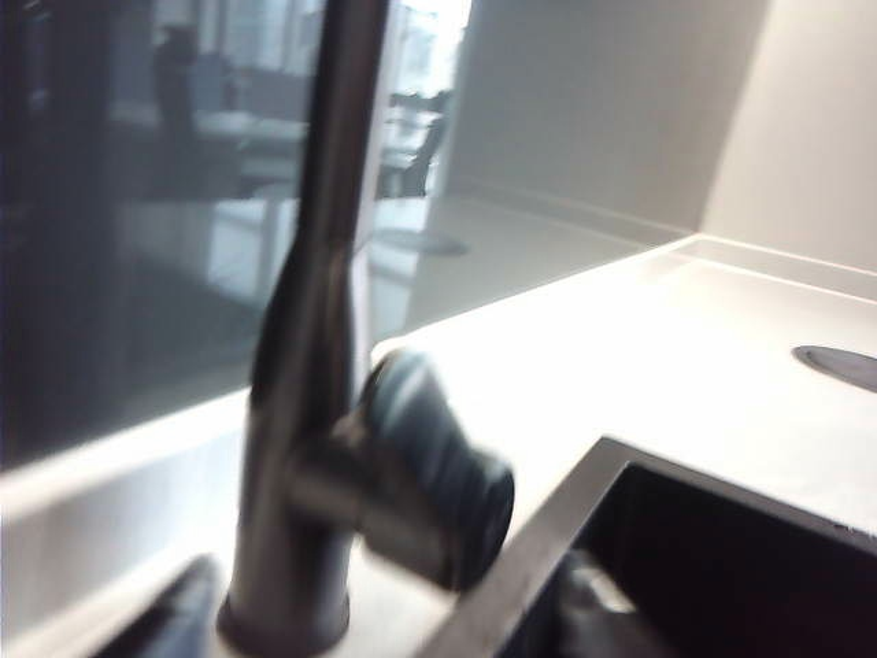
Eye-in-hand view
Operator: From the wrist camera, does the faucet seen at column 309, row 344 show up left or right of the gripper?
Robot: Left.
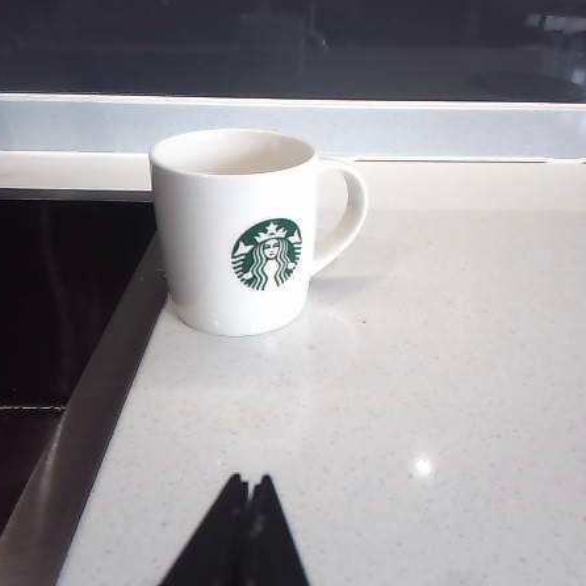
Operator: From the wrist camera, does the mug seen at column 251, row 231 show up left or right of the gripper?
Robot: Left.
